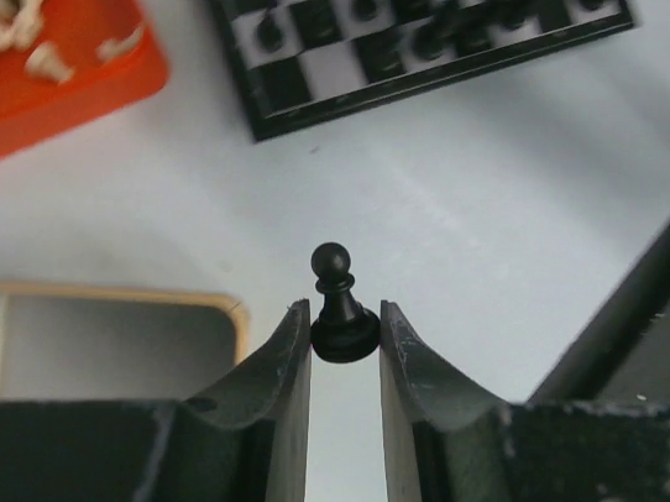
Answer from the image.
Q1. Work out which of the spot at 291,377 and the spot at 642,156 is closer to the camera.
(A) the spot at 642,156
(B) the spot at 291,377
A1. (B) the spot at 291,377

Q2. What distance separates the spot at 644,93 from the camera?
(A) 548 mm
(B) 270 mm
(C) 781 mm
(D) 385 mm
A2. (D) 385 mm

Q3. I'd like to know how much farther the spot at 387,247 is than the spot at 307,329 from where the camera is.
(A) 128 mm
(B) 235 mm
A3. (B) 235 mm

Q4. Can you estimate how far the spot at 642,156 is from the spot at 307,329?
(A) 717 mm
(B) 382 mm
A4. (B) 382 mm

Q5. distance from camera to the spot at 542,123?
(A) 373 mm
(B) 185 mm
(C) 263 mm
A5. (A) 373 mm

